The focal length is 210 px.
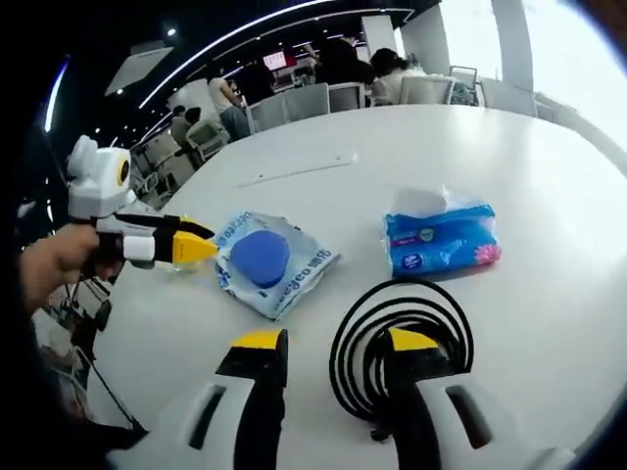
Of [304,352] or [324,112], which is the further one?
[324,112]

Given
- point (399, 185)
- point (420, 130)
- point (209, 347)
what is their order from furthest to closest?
point (420, 130), point (399, 185), point (209, 347)

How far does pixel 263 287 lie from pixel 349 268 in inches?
4.19

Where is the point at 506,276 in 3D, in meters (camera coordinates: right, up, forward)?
(0.206, -0.043, 0.173)

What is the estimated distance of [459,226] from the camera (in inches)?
7.63

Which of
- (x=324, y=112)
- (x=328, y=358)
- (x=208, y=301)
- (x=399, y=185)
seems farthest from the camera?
(x=324, y=112)

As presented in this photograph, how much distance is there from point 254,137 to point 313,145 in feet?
1.763

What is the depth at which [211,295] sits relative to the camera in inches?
10.18

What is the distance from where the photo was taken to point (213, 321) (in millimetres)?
226

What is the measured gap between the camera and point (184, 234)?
173 mm

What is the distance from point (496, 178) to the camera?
293mm

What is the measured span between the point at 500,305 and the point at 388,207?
20.8 cm

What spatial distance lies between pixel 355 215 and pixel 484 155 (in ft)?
1.215

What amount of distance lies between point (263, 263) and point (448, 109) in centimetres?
97.6

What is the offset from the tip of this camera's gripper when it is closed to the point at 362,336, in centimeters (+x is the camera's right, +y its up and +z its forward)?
(2.0, -3.6, 5.2)

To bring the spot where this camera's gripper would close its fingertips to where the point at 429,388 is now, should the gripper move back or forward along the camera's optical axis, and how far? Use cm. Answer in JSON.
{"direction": "back", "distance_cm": 7.7}

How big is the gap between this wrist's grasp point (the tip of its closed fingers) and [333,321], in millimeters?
77

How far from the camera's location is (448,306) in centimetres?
17.7

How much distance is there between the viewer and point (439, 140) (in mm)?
441

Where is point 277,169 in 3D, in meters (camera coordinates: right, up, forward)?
(-0.134, 0.179, 0.498)

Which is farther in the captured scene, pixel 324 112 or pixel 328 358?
pixel 324 112

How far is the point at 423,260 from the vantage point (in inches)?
7.56

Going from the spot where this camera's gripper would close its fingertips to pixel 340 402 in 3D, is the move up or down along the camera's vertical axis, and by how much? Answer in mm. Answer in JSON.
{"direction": "down", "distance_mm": 85}

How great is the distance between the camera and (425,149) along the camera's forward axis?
16.30 inches

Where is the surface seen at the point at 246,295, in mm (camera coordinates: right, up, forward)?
(-102, -68, 233)

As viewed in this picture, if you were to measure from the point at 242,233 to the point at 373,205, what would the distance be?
0.212 metres

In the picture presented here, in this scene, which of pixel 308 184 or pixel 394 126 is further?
pixel 394 126
